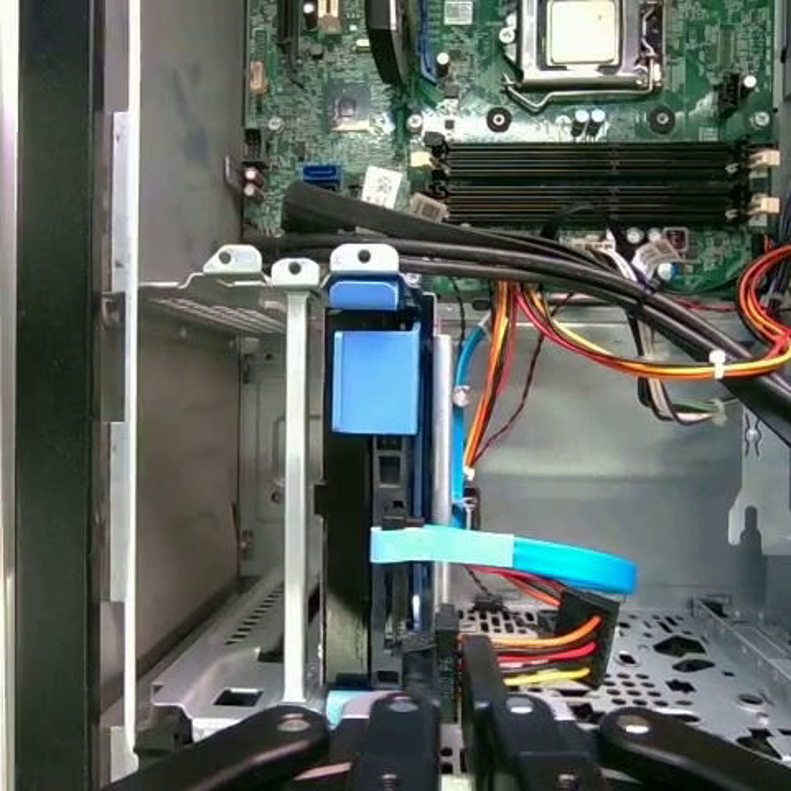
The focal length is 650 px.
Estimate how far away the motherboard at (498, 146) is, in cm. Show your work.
Real span ≈ 23.1 cm
Edge pixels: (248, 146), (757, 146)
Span in pixels = 757 − 248 = 509 px
Distance from the camera = focal length × real span ÷ span in pixels = 650 × 23.1 ÷ 509 = 29.5 cm
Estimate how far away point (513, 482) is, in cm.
32.0
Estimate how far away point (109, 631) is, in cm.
16.1
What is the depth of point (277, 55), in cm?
30.9
